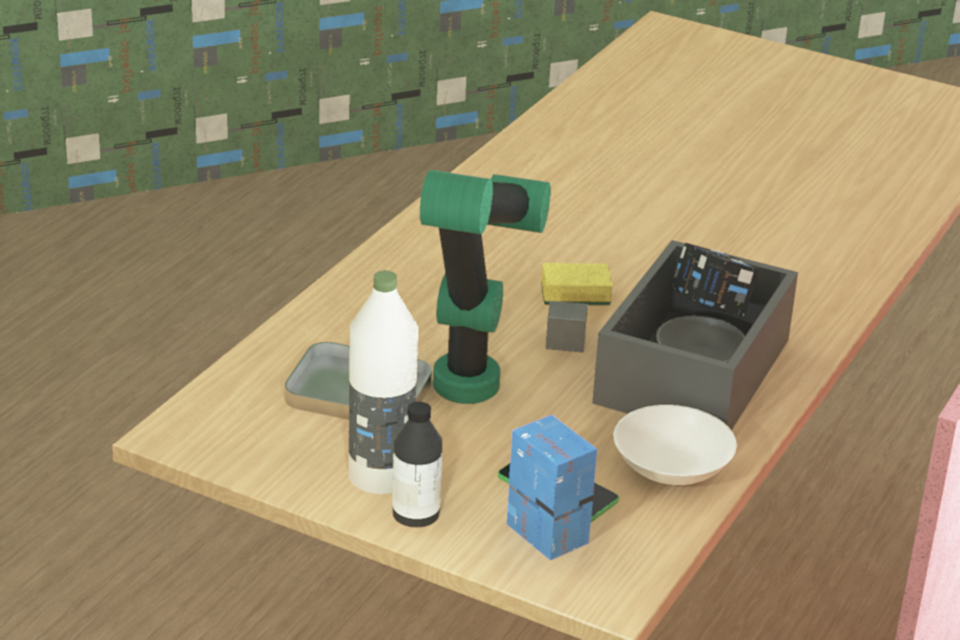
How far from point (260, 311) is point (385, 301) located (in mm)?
2211

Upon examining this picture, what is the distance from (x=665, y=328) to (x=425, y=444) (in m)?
0.576

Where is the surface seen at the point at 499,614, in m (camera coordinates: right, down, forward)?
(0.037, 0.558, 3.918)

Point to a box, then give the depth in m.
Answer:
(715, 279), 2.970 m

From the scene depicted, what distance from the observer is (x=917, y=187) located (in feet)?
11.710

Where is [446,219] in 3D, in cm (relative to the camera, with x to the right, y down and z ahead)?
(-4.3, -13.0, 267.0)

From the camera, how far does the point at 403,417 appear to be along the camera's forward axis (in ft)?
8.866

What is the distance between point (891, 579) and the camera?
4059 mm

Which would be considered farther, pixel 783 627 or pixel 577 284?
pixel 783 627

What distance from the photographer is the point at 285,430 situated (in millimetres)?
2869

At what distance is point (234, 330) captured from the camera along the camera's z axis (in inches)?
186.22

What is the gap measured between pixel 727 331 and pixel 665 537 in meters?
0.482

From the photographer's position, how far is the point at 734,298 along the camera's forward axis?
117.52 inches

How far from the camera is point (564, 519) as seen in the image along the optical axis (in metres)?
2.626

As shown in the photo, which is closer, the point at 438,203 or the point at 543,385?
the point at 438,203

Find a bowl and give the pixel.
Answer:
[674, 443]

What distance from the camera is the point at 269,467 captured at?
2794mm

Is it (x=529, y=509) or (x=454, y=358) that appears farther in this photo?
(x=454, y=358)

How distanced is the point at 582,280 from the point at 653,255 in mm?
198
